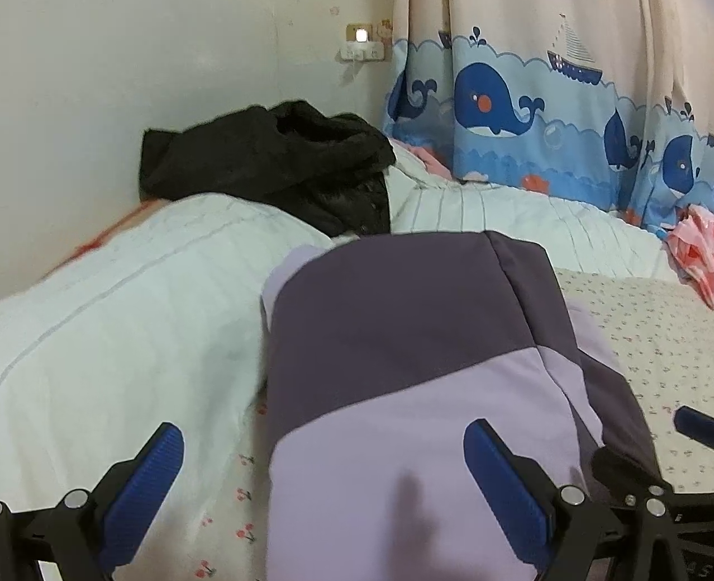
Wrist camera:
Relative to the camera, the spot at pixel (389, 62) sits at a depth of 93.6 centimetres.
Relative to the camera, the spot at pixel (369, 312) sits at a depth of 23.3 centimetres.
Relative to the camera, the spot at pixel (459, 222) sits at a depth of 72.4 centimetres.
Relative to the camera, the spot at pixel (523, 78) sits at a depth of 77.1 centimetres.
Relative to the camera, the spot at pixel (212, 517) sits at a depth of 19.0 centimetres.
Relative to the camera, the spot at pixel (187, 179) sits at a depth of 53.9 centimetres.
